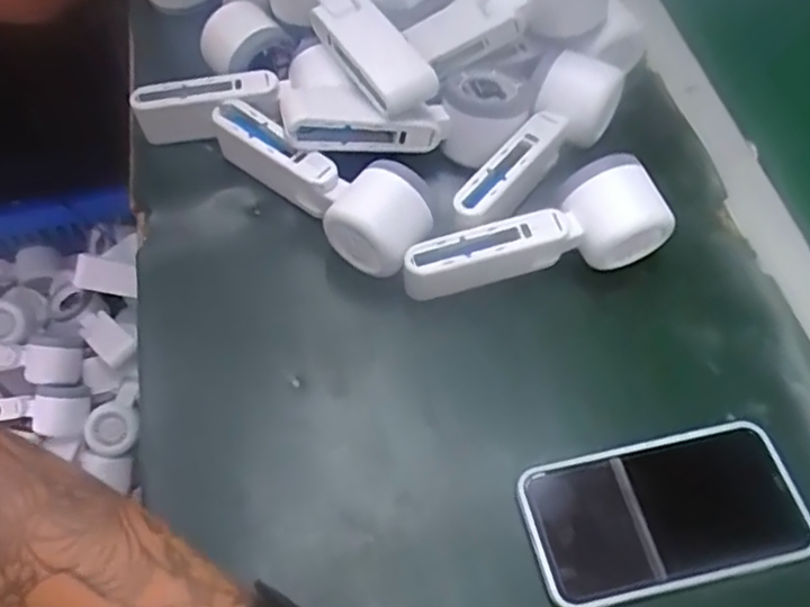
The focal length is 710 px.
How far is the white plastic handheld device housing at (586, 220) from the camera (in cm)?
44.4
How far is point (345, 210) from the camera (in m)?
0.447
